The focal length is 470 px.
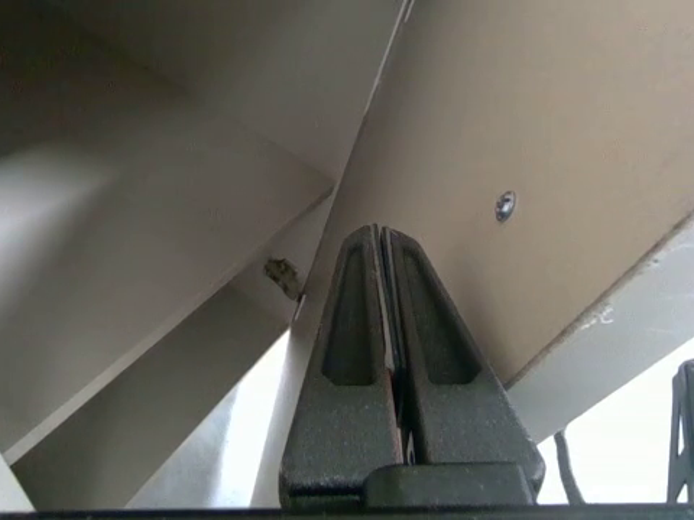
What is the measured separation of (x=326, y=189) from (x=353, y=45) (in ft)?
0.497

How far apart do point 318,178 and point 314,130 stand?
0.053 m

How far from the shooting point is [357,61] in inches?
17.06

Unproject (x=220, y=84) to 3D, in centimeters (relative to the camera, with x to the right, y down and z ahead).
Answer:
(-13.8, -19.2, 51.6)

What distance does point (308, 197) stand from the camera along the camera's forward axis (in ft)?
1.653

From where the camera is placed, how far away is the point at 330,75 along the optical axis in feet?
1.494

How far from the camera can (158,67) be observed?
1.759 ft

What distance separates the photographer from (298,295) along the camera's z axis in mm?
635

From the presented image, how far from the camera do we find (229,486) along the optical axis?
26.79 inches

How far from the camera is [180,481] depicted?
65.5 cm

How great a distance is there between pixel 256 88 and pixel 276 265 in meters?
0.233

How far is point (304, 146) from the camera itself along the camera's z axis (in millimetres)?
523

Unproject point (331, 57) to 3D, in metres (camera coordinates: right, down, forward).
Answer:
(-0.014, -0.190, 0.443)

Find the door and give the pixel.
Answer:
(579, 159)
